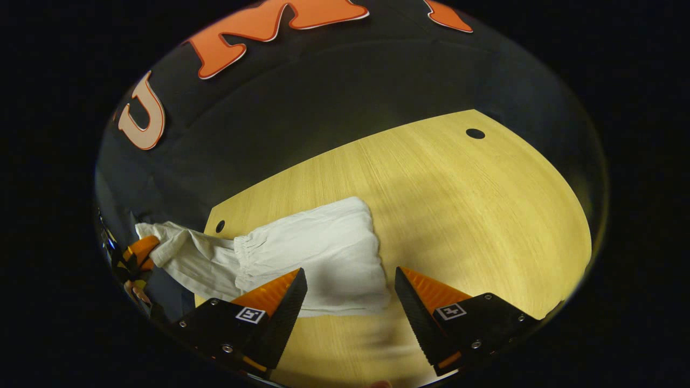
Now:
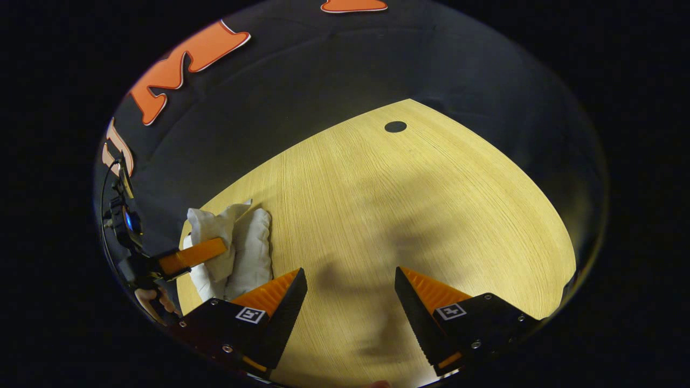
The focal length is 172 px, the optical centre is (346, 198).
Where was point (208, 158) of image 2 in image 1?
[270, 134]
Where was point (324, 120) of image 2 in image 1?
[406, 116]
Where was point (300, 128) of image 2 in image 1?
[382, 119]
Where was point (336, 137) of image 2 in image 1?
[421, 134]
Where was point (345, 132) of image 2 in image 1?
[429, 131]
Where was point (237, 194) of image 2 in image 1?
[299, 180]
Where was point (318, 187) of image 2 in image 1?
[423, 178]
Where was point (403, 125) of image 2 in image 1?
[481, 133]
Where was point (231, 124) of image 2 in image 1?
[314, 99]
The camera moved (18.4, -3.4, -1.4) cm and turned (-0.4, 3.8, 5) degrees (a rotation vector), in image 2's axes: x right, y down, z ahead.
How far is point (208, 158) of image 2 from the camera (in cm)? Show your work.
Match in image 1: (270, 134)
Lens distortion: too large to triangulate
Depth by eye: about 39.7 cm
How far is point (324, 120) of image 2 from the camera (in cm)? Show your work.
Match in image 1: (406, 116)
Lens distortion: too large to triangulate
Depth by eye: about 45.0 cm
